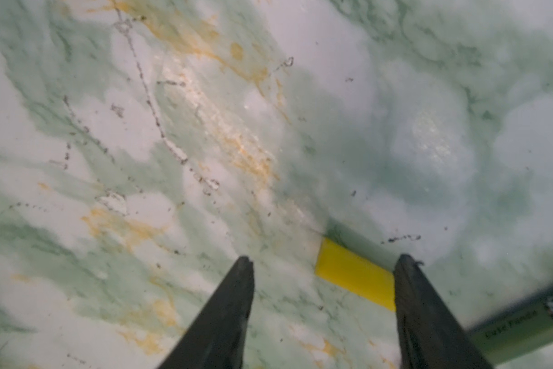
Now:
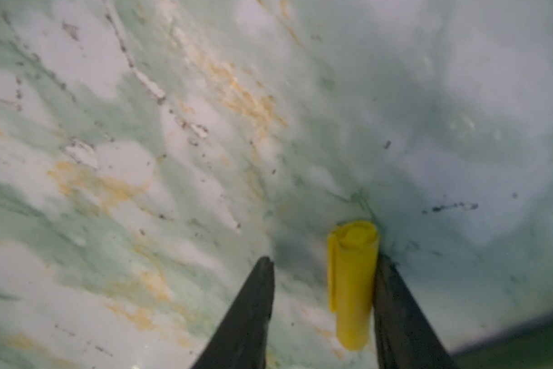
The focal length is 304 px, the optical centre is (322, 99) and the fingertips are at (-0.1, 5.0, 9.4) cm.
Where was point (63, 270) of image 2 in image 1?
[83, 302]
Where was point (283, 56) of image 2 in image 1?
[278, 131]
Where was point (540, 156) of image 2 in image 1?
[460, 200]
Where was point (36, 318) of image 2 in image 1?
[50, 348]
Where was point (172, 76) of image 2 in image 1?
[194, 144]
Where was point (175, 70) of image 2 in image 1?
[197, 140]
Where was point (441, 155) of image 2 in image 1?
[392, 200]
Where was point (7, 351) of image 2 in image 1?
out of view
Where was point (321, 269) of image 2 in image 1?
[305, 291]
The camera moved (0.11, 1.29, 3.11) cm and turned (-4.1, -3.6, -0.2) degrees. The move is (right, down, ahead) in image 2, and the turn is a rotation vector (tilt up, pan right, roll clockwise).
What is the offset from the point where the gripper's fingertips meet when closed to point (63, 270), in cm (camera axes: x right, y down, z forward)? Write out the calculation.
Same point in image 1: (83, 302)
Lens distortion: small
Corrected for the turn = (83, 302) rotated by (4.1, 3.6, 0.2) degrees = (121, 263)
Shift in x = 121 - 63 = 58 px
Pixels from centre = 121 - 322 = -201 px
Depth = (focal length · move right - pixels from centre · move ahead) / shift = (304 · 0.11 - (-201) · 3.11) / 58 = (33.44 - (-625.11)) / 58 = 658.55 / 58 = 11.4 cm
Right of the camera ≈ -9.8 cm
Down from the camera ≈ 6.1 cm
From the fingertips = (right, down, depth) - fingertips = (-9.8, 6.1, 11.4) - (-0.1, 5.0, 9.4) = (-9.7, 1.1, 2.0) cm
Between the fingers? no
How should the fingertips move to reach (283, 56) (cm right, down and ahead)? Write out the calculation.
Same point in image 1: (278, 131)
Lens distortion: small, but non-square pixels can throw off triangulation
Depth by eye ≈ 7.6 cm
Right of the camera = (x - centre x) · depth / focal length = (283 - 322) · 7.6 / 304 = -1.0 cm
Down from the camera = (y - centre y) · depth / focal length = (56 - 99) · 7.6 / 304 = -1.1 cm
From the fingertips = (right, down, depth) - fingertips = (-1.0, -1.1, 7.6) - (-0.1, 5.0, 9.4) = (-0.9, -6.1, -1.8) cm
Between the fingers? no
